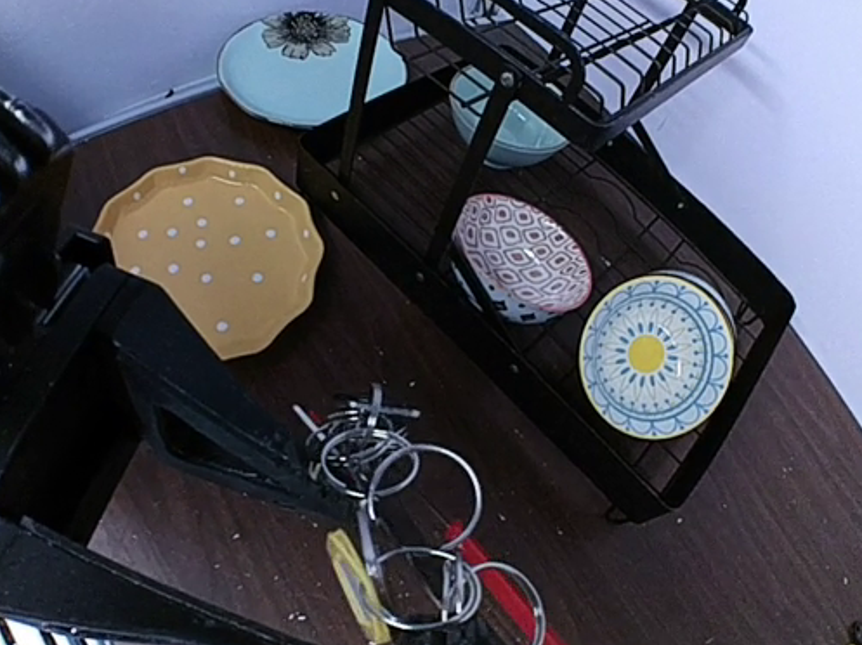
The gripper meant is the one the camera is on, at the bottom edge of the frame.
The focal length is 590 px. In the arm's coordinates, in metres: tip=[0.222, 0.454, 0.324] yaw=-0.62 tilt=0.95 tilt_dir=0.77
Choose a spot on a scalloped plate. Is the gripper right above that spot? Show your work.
Scalloped plate: pixel (210, 228)
Going straight down, the gripper lands at: (334, 628)
Error right in the image ≈ -0.123 m
Error up in the image ≈ 0.299 m
Image right, in the arm's axes = (cos(yaw), sin(yaw)) = (cos(-0.62), sin(-0.62)) = (0.814, -0.581)
Image up, in the arm's axes = (-sin(yaw), cos(yaw)) = (0.581, 0.814)
Move = error right · image right + error up · image up = -0.123 · (0.814, -0.581) + 0.299 · (0.581, 0.814) = (0.074, 0.315) m
New position = tip + move = (0.222, 0.454) + (0.074, 0.315) = (0.296, 0.769) m
Length of the move = √(0.074² + 0.315²) = 0.324 m
Lined up (within 0.02 m)? 0.324 ≥ 0.02, so no
